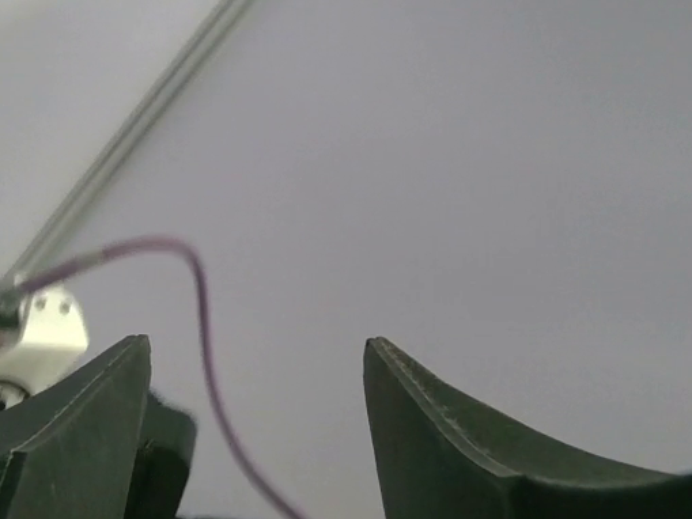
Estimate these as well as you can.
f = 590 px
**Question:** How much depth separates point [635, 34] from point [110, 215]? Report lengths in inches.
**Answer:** about 7.3 in

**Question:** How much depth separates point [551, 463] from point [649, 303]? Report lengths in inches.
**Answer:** about 22.0 in

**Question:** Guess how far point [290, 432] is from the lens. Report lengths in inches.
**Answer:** about 28.3 in

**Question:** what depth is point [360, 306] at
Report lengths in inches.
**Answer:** about 28.3 in

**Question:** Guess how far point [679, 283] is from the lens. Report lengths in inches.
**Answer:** about 24.7 in

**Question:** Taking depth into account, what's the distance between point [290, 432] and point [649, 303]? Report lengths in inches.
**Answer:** about 16.5 in

